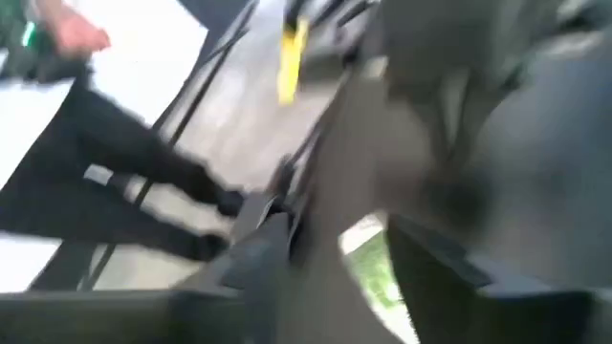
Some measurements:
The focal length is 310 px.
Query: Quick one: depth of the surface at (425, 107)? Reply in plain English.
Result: It's 187 millimetres away.
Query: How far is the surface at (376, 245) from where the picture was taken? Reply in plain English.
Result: The surface at (376, 245) sits about 247 millimetres away.
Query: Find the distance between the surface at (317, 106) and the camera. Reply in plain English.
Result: It's 1441 millimetres away.
